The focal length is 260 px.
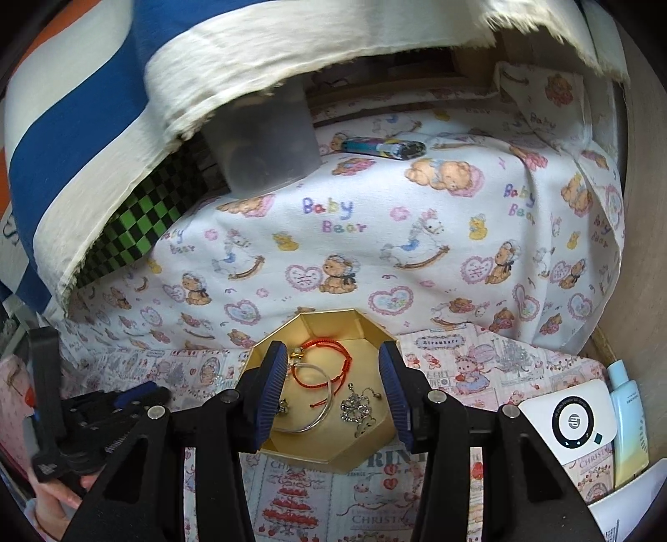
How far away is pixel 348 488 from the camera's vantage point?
5.02 inches

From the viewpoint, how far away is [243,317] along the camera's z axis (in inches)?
9.03

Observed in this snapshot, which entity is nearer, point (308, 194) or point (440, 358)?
point (308, 194)

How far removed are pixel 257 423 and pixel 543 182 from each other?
19.9cm

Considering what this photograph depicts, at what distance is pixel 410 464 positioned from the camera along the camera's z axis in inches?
5.01

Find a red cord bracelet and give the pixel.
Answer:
(329,355)

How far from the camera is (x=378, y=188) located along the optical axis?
14.2 cm

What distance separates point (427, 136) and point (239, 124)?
14.0 cm

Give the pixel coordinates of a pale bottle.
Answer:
[628, 412]

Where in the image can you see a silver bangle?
(308, 421)

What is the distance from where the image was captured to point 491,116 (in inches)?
7.15

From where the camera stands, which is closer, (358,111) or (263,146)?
(263,146)

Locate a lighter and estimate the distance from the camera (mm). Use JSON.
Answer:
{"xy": [384, 148], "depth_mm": 155}

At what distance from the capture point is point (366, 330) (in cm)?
20.8

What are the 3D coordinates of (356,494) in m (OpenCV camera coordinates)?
(0.015, 0.138, 0.122)

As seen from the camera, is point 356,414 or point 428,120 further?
point 428,120

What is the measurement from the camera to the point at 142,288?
0.216m

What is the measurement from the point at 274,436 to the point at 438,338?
16.2 cm

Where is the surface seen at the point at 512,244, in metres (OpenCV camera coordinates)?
(0.136, -0.028, 0.158)

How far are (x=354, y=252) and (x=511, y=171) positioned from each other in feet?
0.401

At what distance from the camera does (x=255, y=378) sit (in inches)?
3.48

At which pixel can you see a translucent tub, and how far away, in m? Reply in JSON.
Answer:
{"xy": [267, 154], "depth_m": 0.155}
